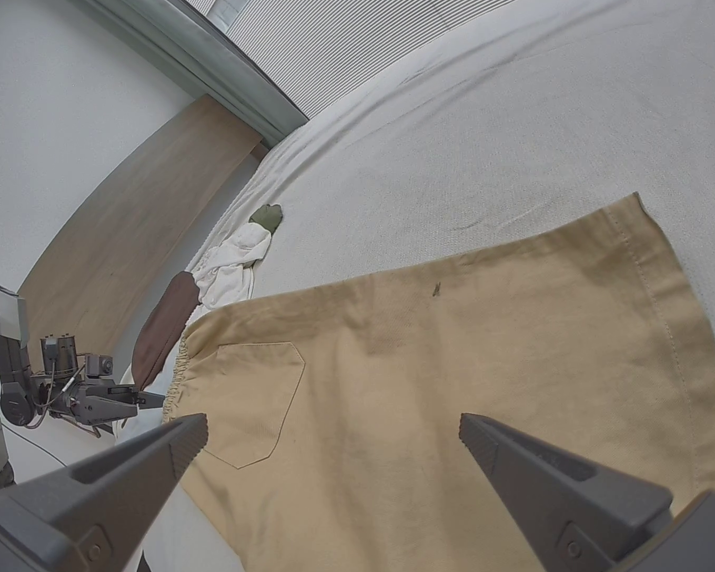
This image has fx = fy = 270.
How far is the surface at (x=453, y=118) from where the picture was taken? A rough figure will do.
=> 0.30 m.
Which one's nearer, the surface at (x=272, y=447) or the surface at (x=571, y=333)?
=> The surface at (x=571, y=333).
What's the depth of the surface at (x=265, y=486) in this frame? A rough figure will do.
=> 0.16 m.
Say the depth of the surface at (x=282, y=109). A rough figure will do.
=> 1.12 m.
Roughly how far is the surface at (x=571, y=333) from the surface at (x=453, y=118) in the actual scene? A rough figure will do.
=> 0.30 m.
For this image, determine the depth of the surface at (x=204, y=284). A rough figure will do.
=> 0.46 m.
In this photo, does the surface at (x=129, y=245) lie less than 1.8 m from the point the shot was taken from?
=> Yes.
